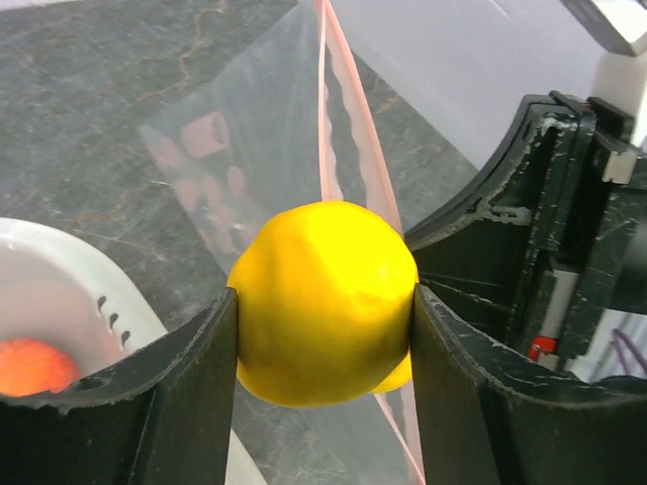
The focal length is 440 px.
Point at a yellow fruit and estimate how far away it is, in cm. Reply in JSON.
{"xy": [324, 273], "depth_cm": 12.8}
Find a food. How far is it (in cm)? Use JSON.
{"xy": [23, 368], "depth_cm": 27.0}
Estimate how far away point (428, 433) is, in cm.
11.4
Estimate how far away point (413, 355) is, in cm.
13.1
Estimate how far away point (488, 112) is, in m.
0.625
